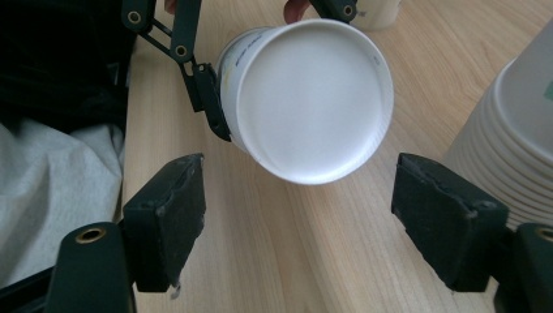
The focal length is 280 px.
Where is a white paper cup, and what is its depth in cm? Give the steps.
Location: (305, 78)
Edge pixels: (226, 117), (391, 89)
Span in pixels = sqrt((391 - 226)^2 + (117 - 89)^2) = 167 px
Actual span ≈ 6.7 cm
Depth = focal length * actual span / span in pixels = 280 * 6.7 / 167 = 11.2 cm
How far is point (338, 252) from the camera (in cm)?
18.9
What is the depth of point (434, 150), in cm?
21.4
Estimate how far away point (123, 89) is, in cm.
32.6
